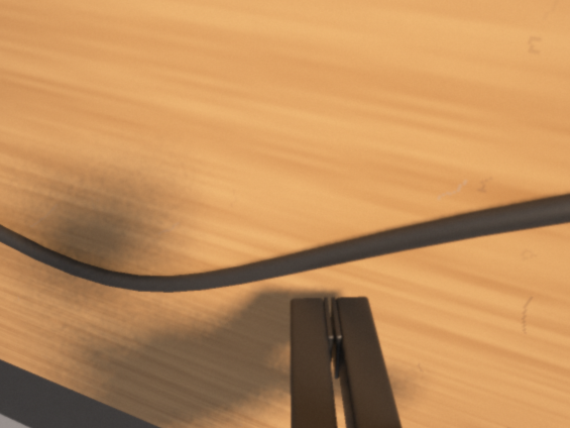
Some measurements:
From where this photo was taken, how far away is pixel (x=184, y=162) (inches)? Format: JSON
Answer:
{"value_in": 4.7}
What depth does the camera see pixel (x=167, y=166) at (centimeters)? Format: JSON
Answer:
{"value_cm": 12.2}
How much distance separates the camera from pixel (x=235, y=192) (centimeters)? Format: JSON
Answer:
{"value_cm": 11.8}
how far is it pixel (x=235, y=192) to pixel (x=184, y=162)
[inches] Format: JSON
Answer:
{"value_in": 0.8}
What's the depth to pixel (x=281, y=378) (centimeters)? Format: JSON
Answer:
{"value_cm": 16.9}
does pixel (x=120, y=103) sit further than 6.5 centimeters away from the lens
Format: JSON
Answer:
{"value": true}
